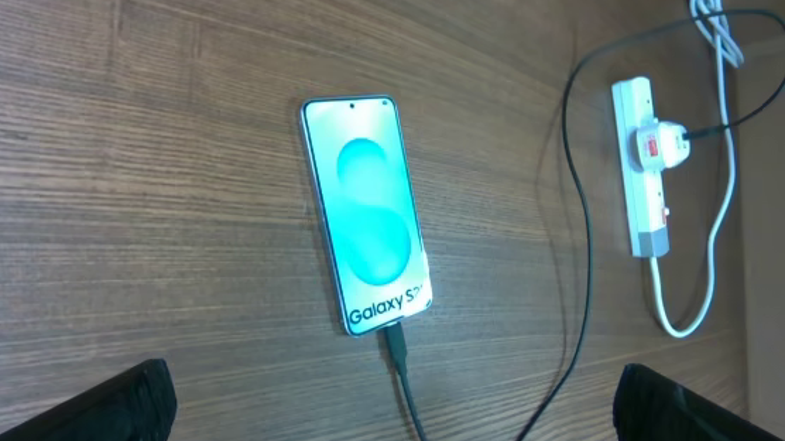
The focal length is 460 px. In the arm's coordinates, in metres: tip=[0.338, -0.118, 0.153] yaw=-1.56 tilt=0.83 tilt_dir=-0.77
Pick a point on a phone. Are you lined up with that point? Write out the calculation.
Phone: pixel (352, 123)
Where the gripper would land if it went straight down: (191, 313)
Error right in the picture ≈ 0.086 m
Error up in the picture ≈ 0.112 m
Picture right, in the arm's axes = (cos(yaw), sin(yaw)) = (cos(-1.56), sin(-1.56)) = (0.011, -1.000)
Picture up, in the arm's axes = (-sin(yaw), cos(yaw)) = (1.000, 0.011)
Move = error right · picture right + error up · picture up = 0.086 · (0.011, -1.000) + 0.112 · (1.000, 0.011) = (0.113, -0.085) m
Target = tip + move = (0.338, -0.118) + (0.113, -0.085) = (0.451, -0.203) m
Length of the move = √(0.113² + (-0.085)²) = 0.141 m
Lined up (within 0.02 m)? 0.141 ≥ 0.02, so no
